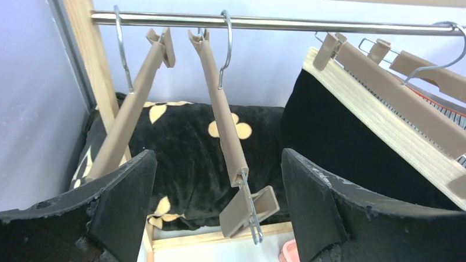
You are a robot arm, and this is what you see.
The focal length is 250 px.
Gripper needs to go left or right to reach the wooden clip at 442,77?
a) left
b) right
b
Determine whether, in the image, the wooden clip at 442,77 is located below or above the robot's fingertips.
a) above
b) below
a
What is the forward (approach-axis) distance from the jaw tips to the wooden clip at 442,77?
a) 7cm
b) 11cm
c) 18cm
c
